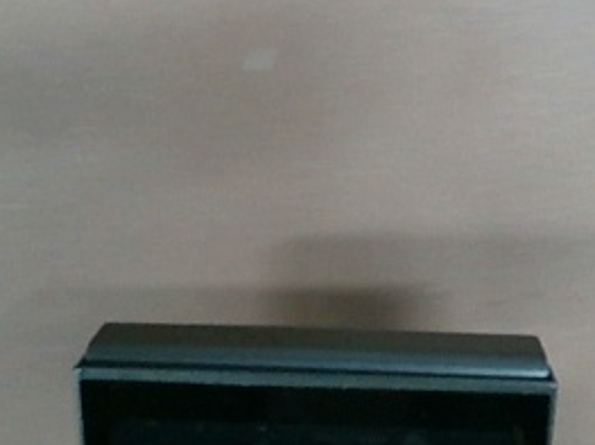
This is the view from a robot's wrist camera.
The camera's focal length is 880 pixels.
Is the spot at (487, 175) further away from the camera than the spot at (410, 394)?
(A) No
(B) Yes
(B) Yes

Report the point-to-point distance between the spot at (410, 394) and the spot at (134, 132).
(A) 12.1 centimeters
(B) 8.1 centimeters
(B) 8.1 centimeters

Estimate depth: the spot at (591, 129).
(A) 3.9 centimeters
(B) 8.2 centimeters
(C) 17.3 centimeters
(C) 17.3 centimeters

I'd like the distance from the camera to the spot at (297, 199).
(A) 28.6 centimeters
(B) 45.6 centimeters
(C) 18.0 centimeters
(C) 18.0 centimeters

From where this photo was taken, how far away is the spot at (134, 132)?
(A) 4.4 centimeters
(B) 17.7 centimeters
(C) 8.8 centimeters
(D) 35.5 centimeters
(B) 17.7 centimeters

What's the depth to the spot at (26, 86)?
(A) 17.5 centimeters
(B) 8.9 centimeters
(A) 17.5 centimeters

